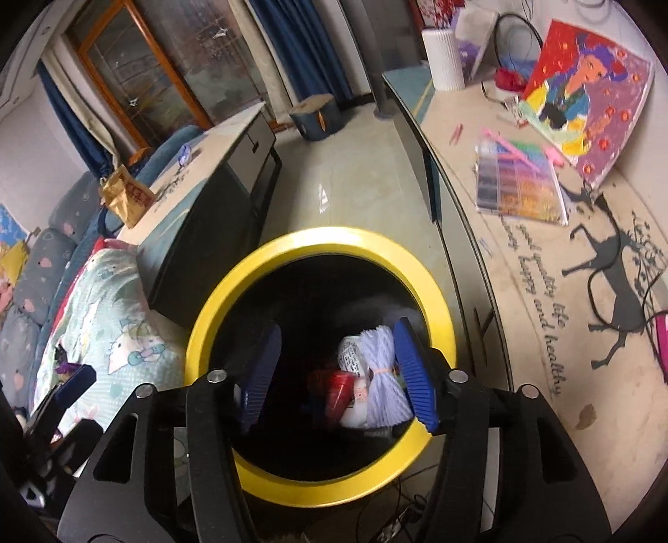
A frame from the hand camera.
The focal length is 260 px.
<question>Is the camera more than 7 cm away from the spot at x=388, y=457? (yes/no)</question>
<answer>Yes</answer>
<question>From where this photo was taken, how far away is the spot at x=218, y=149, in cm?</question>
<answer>95.6</answer>
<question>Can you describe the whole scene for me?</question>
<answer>A round container with a yellow rim and dark inside sits in the middle, holding a bundle of pale cord and a few red and white items. To the left are a blue-gray sofa with a patterned blanket and a low table with a brown paper bag on it, with blue curtains behind. To the right is a long counter decorated with dark horse figures and writing, with a colorful painting, a paper roll and a pouch of colored items on top.</answer>
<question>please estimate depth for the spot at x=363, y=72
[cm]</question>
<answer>148.7</answer>
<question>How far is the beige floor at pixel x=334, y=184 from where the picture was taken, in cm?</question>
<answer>121.0</answer>
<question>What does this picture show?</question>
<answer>It shows a view down into a round black bin with a yellow rim, held between a gripper's black and blue jaws, in a room with a sofa, a low table and a long counter.</answer>
